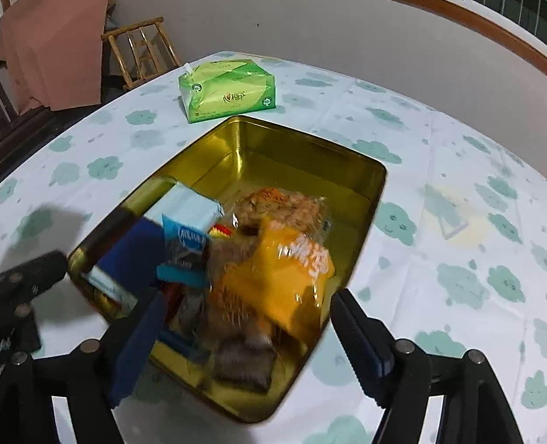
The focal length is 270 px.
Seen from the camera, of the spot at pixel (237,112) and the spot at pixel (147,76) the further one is the spot at pixel (147,76).
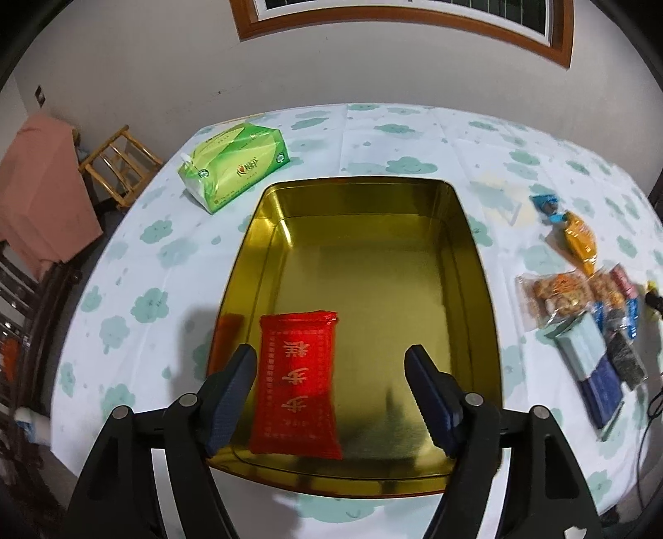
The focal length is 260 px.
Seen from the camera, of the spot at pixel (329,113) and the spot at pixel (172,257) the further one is the spot at pixel (329,113).
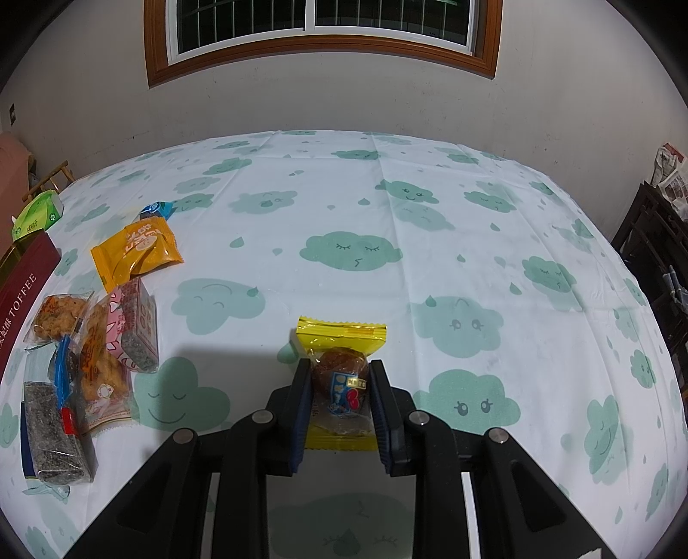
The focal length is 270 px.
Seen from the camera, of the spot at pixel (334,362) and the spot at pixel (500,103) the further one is the spot at pixel (500,103).
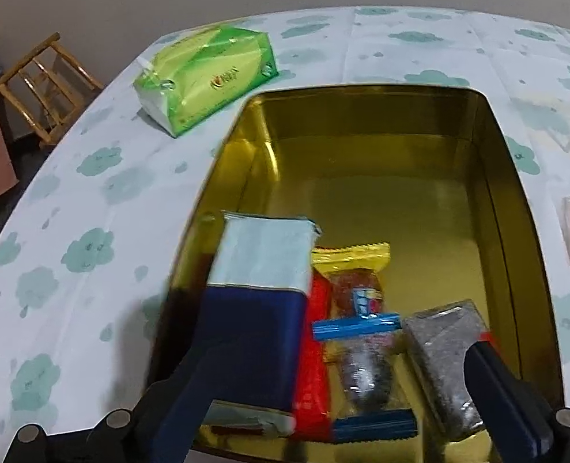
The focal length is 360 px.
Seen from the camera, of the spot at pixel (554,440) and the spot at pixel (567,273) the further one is the spot at pixel (567,273).
